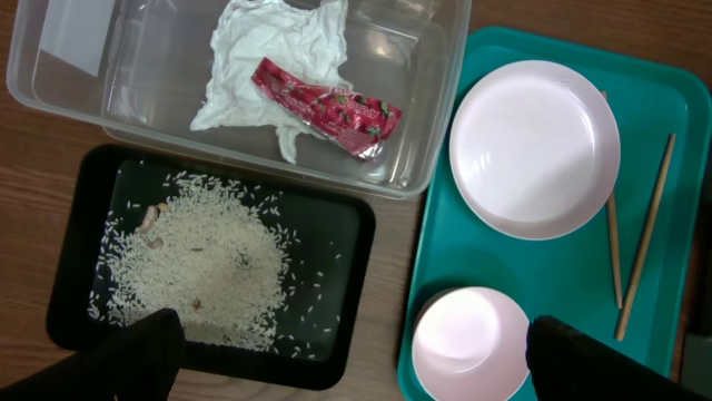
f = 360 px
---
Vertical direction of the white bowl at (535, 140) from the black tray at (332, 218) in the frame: up
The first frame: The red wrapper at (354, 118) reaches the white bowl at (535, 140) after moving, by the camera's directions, 0.197 meters to the right, 0.011 meters down and 0.054 meters forward.
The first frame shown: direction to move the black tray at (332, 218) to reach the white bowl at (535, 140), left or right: right
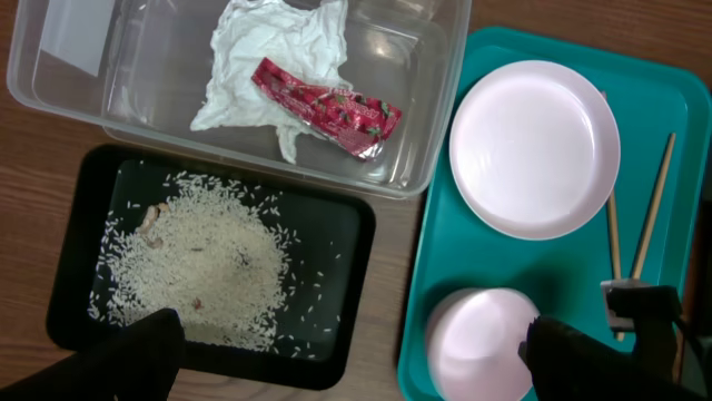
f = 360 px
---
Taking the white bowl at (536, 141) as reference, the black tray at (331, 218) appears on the left side in the photo.
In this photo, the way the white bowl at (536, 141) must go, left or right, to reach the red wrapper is left.
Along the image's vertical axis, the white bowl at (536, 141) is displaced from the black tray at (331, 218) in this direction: up.
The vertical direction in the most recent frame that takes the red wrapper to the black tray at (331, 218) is down.
